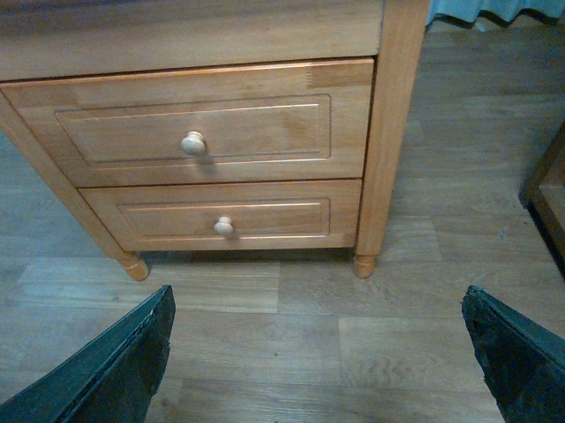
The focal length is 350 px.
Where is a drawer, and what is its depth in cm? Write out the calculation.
Location: (275, 215)
Edge pixels: (102, 221), (357, 213)
Span in pixels = √((357 - 102)² + (221 - 213)²) = 255 px
Physical span ≈ 36.5 cm
Distance = focal length × physical span / span in pixels = 350 × 36.5 / 255 = 50.1 cm
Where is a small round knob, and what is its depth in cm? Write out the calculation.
Location: (192, 144)
Edge pixels: (193, 131), (193, 155)
Span in pixels = 155 - 131 = 24 px
Physical span ≈ 2.5 cm
Distance = focal length × physical span / span in pixels = 350 × 2.5 / 24 = 36.5 cm
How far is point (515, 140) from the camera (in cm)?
82.4
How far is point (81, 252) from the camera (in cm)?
72.4
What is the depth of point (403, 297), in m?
0.591
